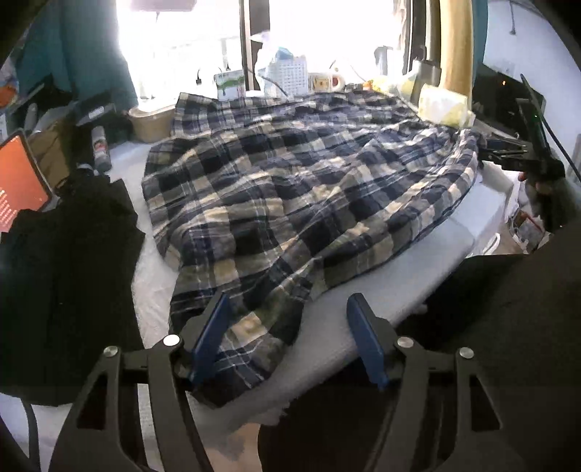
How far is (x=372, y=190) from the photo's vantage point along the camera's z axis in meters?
0.168

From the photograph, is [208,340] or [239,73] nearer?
[208,340]

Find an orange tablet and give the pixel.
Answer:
(18, 182)

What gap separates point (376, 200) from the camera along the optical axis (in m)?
0.160

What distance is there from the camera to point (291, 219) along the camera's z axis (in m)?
0.163

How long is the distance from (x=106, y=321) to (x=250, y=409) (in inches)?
4.28

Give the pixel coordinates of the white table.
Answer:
[363, 291]

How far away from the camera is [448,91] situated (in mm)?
343

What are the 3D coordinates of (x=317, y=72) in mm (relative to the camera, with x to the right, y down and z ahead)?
(73, -429, 449)

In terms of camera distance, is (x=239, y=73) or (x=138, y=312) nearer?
(x=138, y=312)

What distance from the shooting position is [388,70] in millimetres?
1456

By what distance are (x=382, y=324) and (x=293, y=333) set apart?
47 millimetres

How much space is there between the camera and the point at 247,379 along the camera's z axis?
9.1cm

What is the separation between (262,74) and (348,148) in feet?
1.185

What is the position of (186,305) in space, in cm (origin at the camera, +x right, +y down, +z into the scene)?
(-5.9, 3.7, 11.7)

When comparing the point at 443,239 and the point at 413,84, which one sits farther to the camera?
the point at 413,84

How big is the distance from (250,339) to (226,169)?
0.164 meters

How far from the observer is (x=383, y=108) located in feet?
1.120

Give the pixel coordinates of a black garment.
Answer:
(65, 272)

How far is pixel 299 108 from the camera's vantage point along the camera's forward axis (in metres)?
0.340
